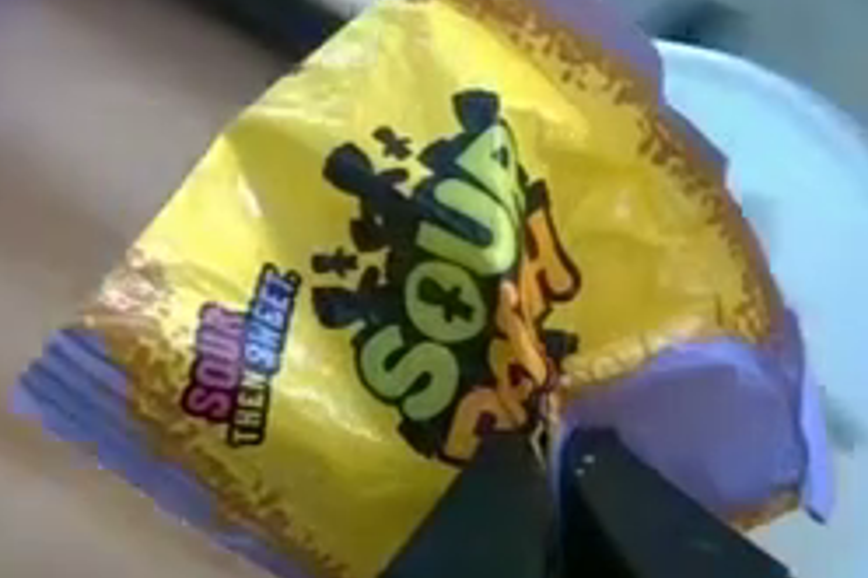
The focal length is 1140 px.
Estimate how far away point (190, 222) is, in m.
0.113
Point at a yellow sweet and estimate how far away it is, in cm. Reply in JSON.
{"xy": [393, 324], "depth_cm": 11.1}
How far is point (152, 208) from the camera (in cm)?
32.3
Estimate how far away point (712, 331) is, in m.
0.121
